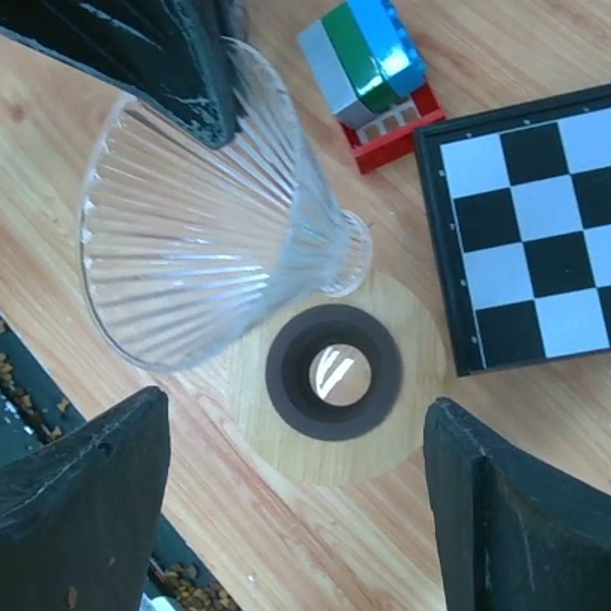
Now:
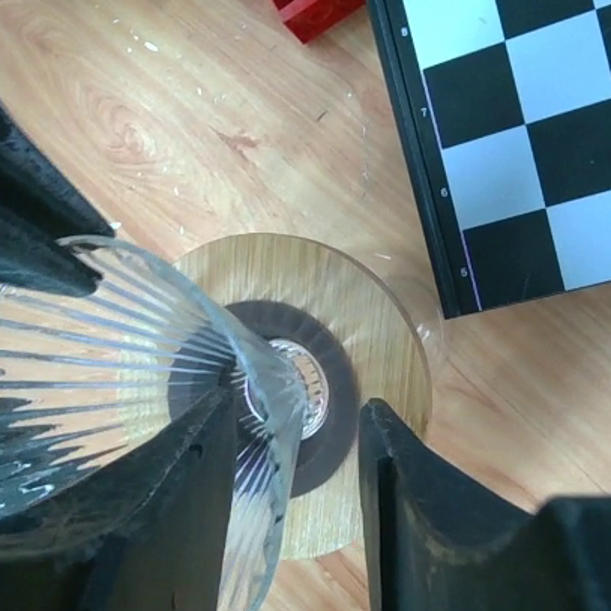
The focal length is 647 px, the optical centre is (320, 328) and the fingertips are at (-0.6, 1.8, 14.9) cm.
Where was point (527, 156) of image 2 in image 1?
[522, 263]
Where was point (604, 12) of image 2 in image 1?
[575, 177]
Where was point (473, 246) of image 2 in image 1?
[482, 322]
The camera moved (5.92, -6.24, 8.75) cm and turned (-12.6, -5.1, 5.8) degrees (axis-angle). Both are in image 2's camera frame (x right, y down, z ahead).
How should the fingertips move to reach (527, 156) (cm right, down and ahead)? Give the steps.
Same point in image 1: (522, 263)
Lens distortion: small
Without the rotation = (522, 263) rotated by (12.6, 5.1, -5.8) degrees = (584, 83)
Parallax in y = 83 - 156 = -73 px
Pixels from centre = 83 - 328 = -245 px
Depth = (focal length * move down - pixels from centre * move ahead) / parallax = (647 * (-6.24) - (-245) * 8.75) / (-73) = (-4037.28 - (-2143.75)) / (-73) = -1893.53 / (-73) = 25.9 cm
Right of the camera = (x - centre x) * depth / focal length = (527 - 320) * 25.9 / 647 = 8.3 cm
Down from the camera = (y - centre y) * depth / focal length = (156 - 328) * 25.9 / 647 = -6.9 cm
From the fingertips = (right, down, depth) - fingertips = (8.3, -6.9, 25.9) - (-0.6, 1.8, 14.9) = (8.9, -8.7, 11.0) cm
Would closing now pinch that exact spot? no
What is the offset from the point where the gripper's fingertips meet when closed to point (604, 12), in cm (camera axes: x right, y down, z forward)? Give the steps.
Same point in image 1: (575, 177)
Lens distortion: small
Without the rotation = (575, 177) rotated by (12.6, 5.1, -5.8) degrees = (644, -27)
Parallax in x = 644 - 604 = 40 px
Pixels from centre = 644 - 320 = 324 px
Depth = (focal length * move right - pixels from centre * move ahead) / parallax = (647 * 5.92 - 324 * 8.75) / 40 = (3830.24 - 2835) / 40 = 995.24 / 40 = 24.9 cm
Right of the camera = (x - centre x) * depth / focal length = (604 - 320) * 24.9 / 647 = 10.9 cm
Down from the camera = (y - centre y) * depth / focal length = (12 - 328) * 24.9 / 647 = -12.2 cm
From the fingertips = (right, down, depth) - fingertips = (10.9, -12.2, 24.9) - (-0.6, 1.8, 14.9) = (11.5, -14.0, 10.0) cm
Would closing now pinch that exact spot? no
